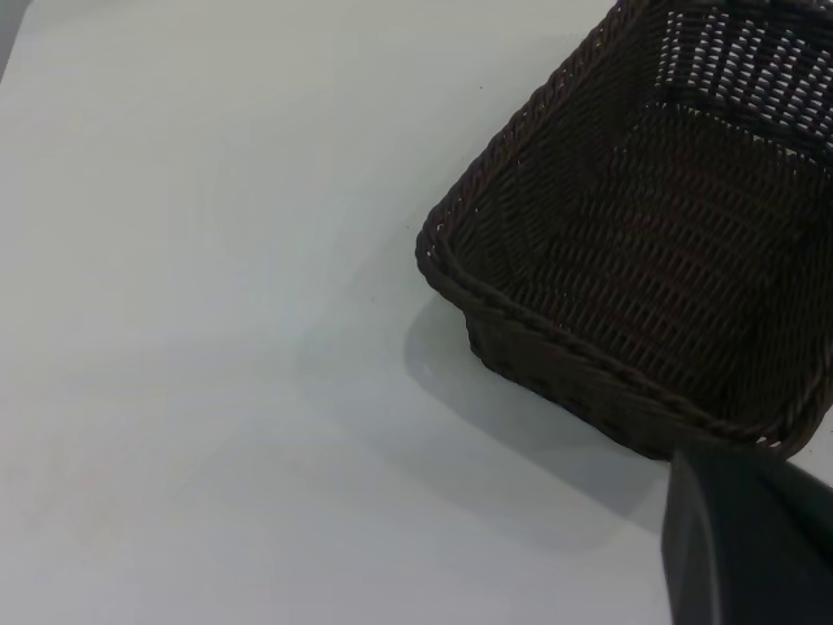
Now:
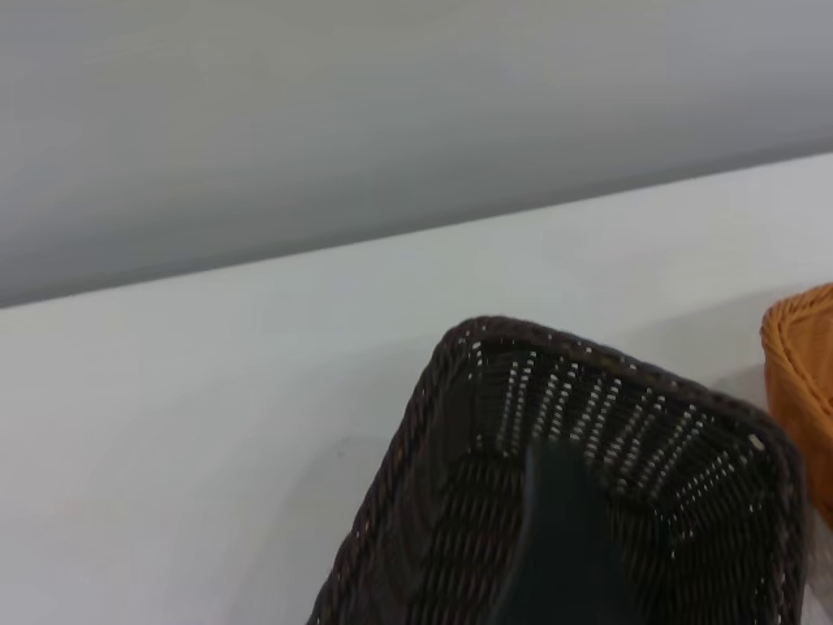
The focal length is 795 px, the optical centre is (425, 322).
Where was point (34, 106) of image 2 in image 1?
out of view
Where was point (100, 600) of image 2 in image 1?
[314, 172]
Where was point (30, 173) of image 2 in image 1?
out of view
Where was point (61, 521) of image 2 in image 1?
[290, 120]
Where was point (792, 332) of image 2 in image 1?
out of view
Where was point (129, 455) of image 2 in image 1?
[343, 84]
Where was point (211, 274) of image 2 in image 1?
out of view
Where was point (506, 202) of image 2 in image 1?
out of view
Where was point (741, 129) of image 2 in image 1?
out of view
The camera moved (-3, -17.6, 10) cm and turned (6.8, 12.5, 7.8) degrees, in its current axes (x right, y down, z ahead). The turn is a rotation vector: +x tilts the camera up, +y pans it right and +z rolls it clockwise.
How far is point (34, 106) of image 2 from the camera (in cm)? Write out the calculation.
In image 1: out of view, so can't triangulate
Estimated depth ≈ 53.3 cm
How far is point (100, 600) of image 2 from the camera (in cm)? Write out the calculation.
In image 1: (314, 172)
Lens distortion: small
With the camera's turn undone = (314, 172) rotated by (-6.8, -12.5, -7.8) degrees = (118, 291)
Shift in y = 291 - 600 = -309 px
Pixels from centre = 291 - 322 = -31 px
Depth = (focal length * move down - pixels from centre * move ahead) / shift = (795 * (-17.6) - (-31) * 10) / (-309) = (-13992 - (-310)) / (-309) = -13682 / (-309) = 44.3 cm
